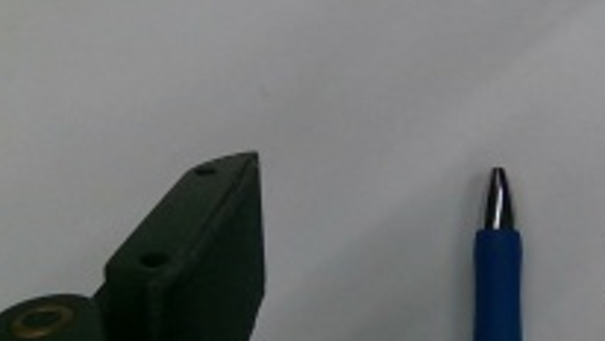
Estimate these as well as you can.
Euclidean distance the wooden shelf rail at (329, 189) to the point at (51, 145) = Not in the image.
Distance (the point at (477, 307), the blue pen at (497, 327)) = 0.3 inches.
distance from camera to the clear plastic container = Can't see any clear plastic container.
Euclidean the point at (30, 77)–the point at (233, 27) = 2.2 inches.
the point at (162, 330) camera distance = 2.8 inches.
